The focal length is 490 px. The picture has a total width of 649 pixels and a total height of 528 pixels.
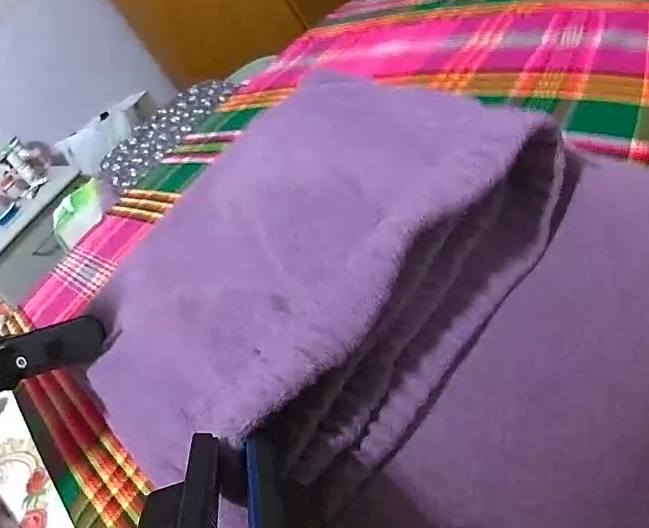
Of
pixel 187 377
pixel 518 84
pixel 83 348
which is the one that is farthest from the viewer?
pixel 518 84

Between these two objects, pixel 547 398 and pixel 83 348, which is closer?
pixel 547 398

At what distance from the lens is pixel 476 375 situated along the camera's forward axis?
0.130 metres

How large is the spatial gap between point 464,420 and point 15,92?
179.6 centimetres

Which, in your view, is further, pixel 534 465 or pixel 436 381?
pixel 436 381

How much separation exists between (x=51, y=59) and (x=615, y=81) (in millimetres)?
1784

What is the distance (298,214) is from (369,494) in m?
0.117

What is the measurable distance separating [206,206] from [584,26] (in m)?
0.281

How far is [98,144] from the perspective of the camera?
4.651 feet

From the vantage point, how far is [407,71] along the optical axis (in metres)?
0.329

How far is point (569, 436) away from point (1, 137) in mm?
1795

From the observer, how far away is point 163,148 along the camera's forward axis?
652mm

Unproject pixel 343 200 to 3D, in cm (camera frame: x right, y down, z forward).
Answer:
(0.8, -2.5, 19.1)

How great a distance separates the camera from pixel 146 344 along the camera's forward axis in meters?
0.199

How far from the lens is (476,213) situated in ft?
0.494

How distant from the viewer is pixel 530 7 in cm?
33.3

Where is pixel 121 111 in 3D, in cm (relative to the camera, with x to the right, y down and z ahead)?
(-62.9, -50.7, 143.0)

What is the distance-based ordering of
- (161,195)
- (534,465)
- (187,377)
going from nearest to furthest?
1. (534,465)
2. (187,377)
3. (161,195)

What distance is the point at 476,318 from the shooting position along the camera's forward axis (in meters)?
0.140

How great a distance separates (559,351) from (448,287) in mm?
39

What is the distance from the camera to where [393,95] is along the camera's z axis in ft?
0.686

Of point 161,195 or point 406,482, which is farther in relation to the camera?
point 161,195

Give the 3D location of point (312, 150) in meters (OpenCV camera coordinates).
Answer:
(-0.004, -0.052, 0.222)
